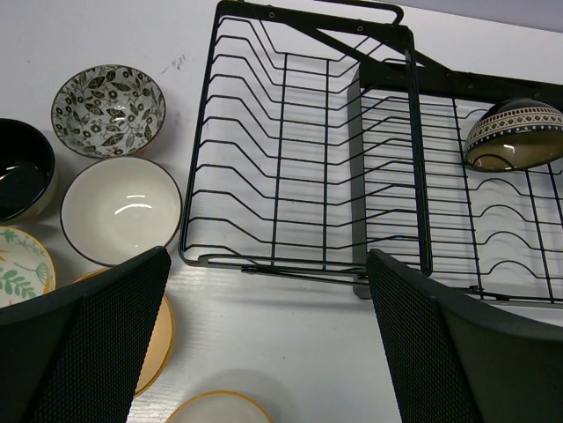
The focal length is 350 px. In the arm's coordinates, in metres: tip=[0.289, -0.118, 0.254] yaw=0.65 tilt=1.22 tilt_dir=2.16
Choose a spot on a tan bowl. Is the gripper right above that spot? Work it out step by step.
Tan bowl: pixel (159, 352)
Going straight down, the gripper lands at: (242, 302)
Offset right in the image ≈ -0.077 m
Offset up in the image ≈ -0.050 m
Image right, in the arm's axes = (cos(yaw), sin(yaw)) = (cos(0.65), sin(0.65)) = (0.796, 0.605)
Image up, in the arm's axes = (-sin(yaw), cos(yaw)) = (-0.605, 0.796)
Move = offset right · image right + offset up · image up = -0.077 · (0.796, 0.605) + (-0.050) · (-0.605, 0.796) = (-0.031, -0.086) m
New position = tip + move = (0.289, -0.118) + (-0.031, -0.086) = (0.258, -0.204) m
Length of the move = √((-0.031)² + (-0.086)²) = 0.091 m
Lined up (within 0.02 m)? 0.091 ≥ 0.02, so no
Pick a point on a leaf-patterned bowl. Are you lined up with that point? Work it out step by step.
Leaf-patterned bowl: pixel (108, 110)
Going straight down, the gripper lands at: (242, 302)
Offset right in the image ≈ -0.172 m
Offset up in the image ≈ 0.220 m
Image right, in the arm's axes = (cos(yaw), sin(yaw)) = (cos(0.65), sin(0.65)) = (0.796, 0.605)
Image up, in the arm's axes = (-sin(yaw), cos(yaw)) = (-0.605, 0.796)
Move = offset right · image right + offset up · image up = -0.172 · (0.796, 0.605) + 0.220 · (-0.605, 0.796) = (-0.270, 0.071) m
New position = tip + move = (0.289, -0.118) + (-0.270, 0.071) = (0.019, -0.047) m
Length of the move = √((-0.270)² + 0.071²) = 0.279 m
Lined up (within 0.02 m)? 0.279 ≥ 0.02, so no
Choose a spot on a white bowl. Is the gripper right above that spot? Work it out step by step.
White bowl: pixel (121, 204)
Going straight down, the gripper lands at: (242, 302)
Offset right in the image ≈ -0.141 m
Offset up in the image ≈ 0.104 m
Image right, in the arm's axes = (cos(yaw), sin(yaw)) = (cos(0.65), sin(0.65)) = (0.796, 0.605)
Image up, in the arm's axes = (-sin(yaw), cos(yaw)) = (-0.605, 0.796)
Move = offset right · image right + offset up · image up = -0.141 · (0.796, 0.605) + 0.104 · (-0.605, 0.796) = (-0.175, -0.003) m
New position = tip + move = (0.289, -0.118) + (-0.175, -0.003) = (0.114, -0.121) m
Length of the move = √((-0.175)² + (-0.003)²) = 0.175 m
Lined up (within 0.02 m)? 0.175 ≥ 0.02, so no
